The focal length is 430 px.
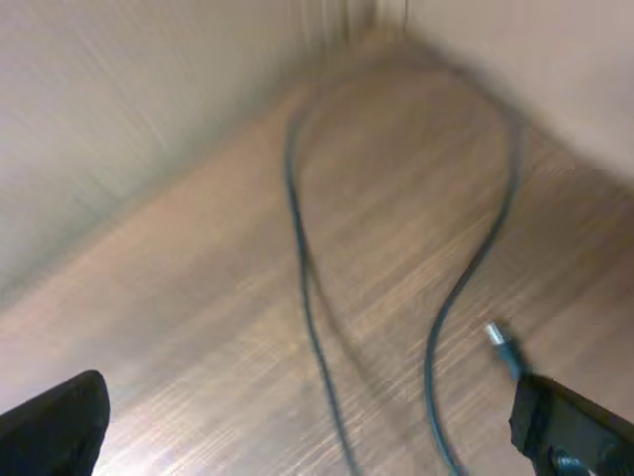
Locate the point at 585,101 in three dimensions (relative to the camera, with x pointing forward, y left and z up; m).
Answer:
(0.271, -0.171, 0.087)

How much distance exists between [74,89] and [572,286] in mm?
329

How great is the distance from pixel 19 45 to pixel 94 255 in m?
0.153

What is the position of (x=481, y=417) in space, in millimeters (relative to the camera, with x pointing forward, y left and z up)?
(248, -96, -104)

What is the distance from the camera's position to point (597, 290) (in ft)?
0.864

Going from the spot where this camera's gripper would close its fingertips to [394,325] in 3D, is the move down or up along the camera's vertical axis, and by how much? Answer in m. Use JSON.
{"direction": "down", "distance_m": 0.021}

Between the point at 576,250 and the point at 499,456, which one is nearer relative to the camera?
the point at 499,456

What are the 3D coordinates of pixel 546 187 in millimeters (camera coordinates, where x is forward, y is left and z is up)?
(291, -157, 35)

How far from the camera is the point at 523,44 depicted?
0.281m

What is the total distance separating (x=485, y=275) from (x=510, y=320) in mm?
31

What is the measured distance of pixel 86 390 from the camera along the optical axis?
0.086m

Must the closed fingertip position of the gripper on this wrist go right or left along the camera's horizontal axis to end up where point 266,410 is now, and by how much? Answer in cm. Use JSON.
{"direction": "left", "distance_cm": 3.1}

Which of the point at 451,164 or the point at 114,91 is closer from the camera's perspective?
the point at 114,91

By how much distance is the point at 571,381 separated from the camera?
248 mm

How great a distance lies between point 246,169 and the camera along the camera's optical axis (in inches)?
12.98

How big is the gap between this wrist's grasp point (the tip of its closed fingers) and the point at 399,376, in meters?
0.182

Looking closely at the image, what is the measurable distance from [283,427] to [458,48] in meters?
0.302

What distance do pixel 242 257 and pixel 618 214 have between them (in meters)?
0.253

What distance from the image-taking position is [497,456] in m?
0.240

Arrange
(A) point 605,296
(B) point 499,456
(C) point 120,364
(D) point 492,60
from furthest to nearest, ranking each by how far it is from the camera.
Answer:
(D) point 492,60, (C) point 120,364, (A) point 605,296, (B) point 499,456

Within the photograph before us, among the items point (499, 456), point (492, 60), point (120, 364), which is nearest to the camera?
point (499, 456)

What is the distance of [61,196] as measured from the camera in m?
0.307

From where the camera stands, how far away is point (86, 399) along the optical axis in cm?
8.6

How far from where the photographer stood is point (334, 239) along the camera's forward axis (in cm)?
30.0

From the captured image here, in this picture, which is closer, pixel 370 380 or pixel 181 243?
pixel 370 380

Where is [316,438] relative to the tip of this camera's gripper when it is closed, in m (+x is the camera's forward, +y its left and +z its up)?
(0.162, 0.000, -0.086)

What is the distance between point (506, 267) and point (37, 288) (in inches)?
13.21
